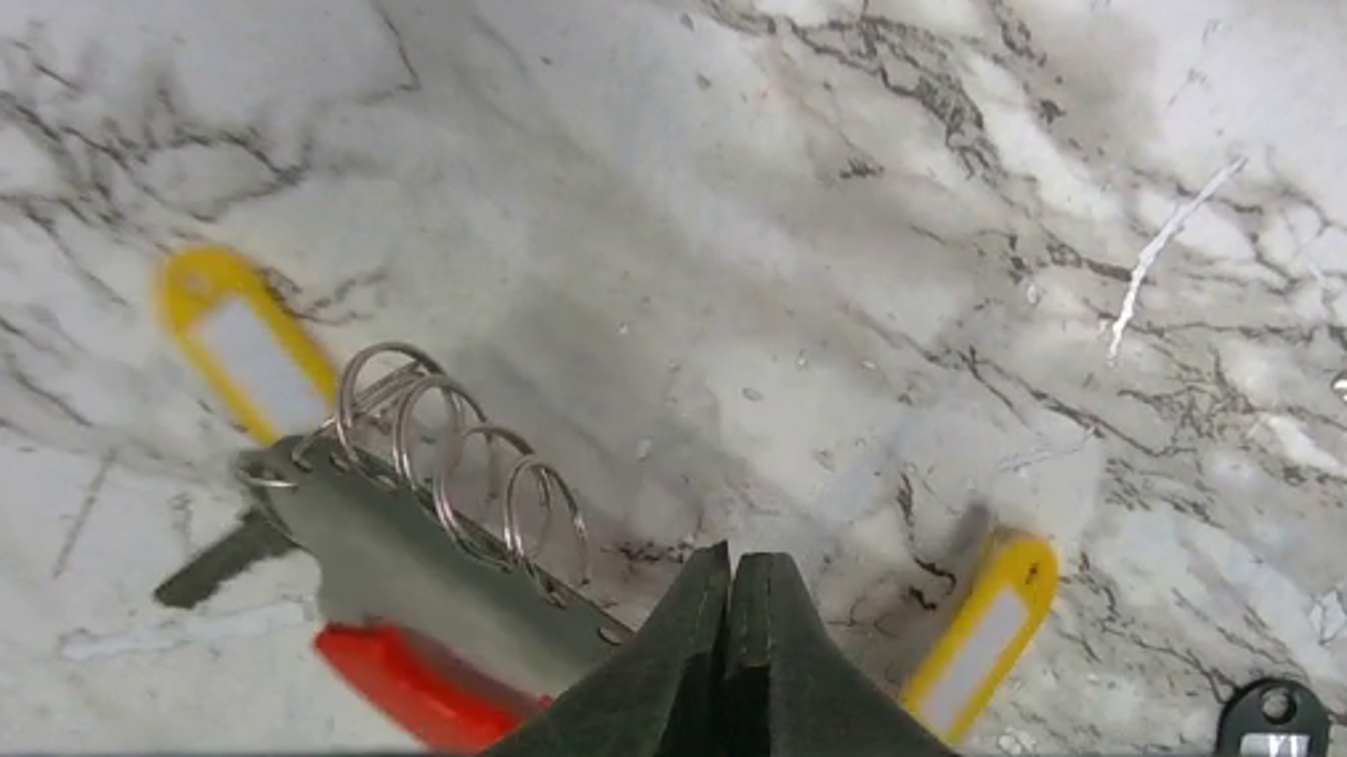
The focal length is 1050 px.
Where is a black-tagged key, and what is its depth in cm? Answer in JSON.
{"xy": [1273, 721], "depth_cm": 21.4}
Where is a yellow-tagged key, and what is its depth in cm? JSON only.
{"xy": [269, 370], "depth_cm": 20.3}
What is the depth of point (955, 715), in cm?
20.3
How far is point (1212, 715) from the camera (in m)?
0.216
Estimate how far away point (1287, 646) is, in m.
0.213
